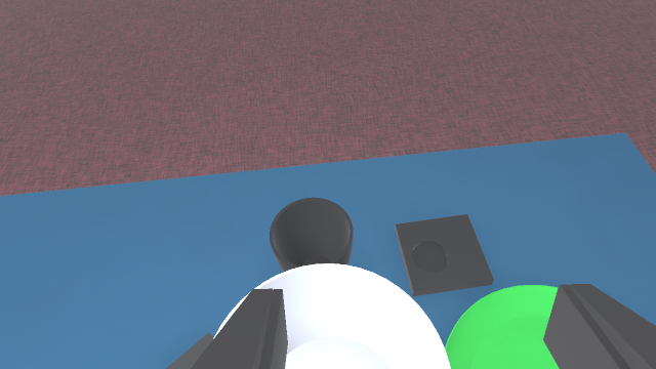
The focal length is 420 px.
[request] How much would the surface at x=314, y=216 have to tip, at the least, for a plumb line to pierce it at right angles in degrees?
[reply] ~85 deg
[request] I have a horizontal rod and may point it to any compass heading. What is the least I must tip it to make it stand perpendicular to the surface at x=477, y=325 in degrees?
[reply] ~70 deg
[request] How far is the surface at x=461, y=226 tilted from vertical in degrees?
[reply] ~90 deg
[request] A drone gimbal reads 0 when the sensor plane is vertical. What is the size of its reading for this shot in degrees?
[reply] ~53 deg
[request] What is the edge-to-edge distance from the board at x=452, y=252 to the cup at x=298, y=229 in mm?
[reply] ~56 mm
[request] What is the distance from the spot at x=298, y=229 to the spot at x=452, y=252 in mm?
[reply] ~145 mm
